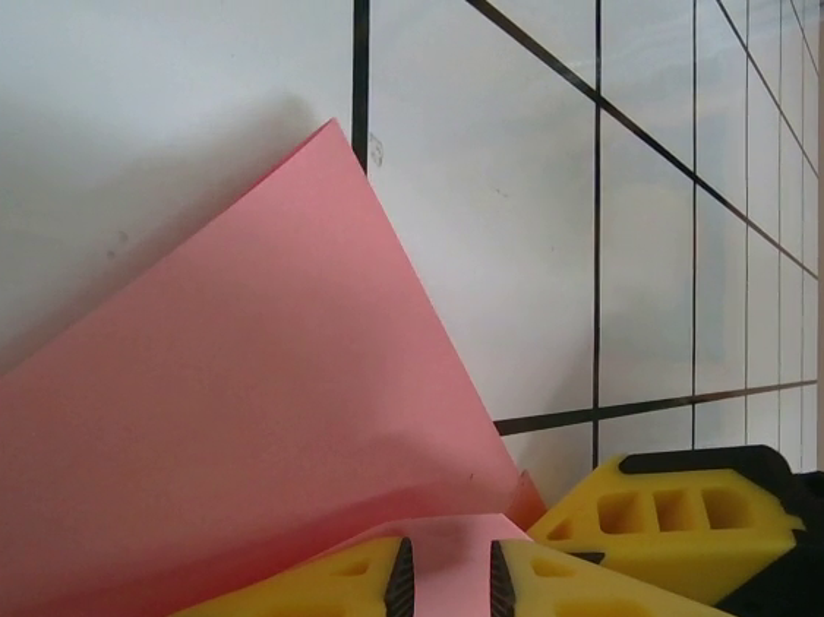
range to the pink-red paper located at 265,402 from gripper tips	4 cm
